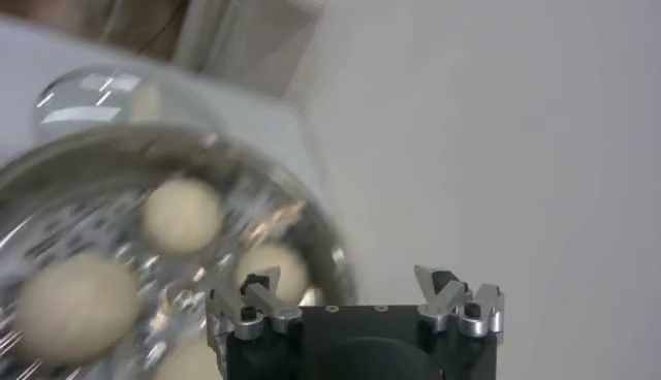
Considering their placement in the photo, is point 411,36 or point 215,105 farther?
point 215,105

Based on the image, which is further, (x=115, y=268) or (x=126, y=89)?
(x=126, y=89)

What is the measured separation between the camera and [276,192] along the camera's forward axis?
39.5 cm

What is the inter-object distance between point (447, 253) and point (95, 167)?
0.467 meters

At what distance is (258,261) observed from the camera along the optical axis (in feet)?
1.149

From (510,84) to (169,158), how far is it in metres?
0.461

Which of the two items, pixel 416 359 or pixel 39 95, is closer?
pixel 416 359

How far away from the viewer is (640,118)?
371mm

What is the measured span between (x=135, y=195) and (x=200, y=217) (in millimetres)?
77

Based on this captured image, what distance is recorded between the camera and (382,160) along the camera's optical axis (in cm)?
65.6

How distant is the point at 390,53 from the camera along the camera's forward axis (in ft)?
2.223

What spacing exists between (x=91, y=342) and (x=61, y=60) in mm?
572

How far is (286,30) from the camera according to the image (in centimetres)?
104.3

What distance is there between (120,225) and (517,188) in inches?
18.81

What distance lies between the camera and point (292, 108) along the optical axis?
2.928ft

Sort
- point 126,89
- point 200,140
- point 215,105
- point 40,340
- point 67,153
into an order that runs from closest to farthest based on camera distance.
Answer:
point 40,340 → point 67,153 → point 200,140 → point 126,89 → point 215,105

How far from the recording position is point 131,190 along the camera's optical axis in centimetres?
33.9

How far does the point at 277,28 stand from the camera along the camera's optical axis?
42.87 inches

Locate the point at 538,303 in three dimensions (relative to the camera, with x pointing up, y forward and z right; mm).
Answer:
(-133, 422, 257)

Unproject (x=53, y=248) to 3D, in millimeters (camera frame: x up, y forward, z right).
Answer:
(-45, 289, -241)

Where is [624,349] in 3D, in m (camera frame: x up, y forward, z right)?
(-0.161, 0.354, 0.306)

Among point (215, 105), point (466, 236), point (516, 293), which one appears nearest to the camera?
point (516, 293)

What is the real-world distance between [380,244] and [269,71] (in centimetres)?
73.0
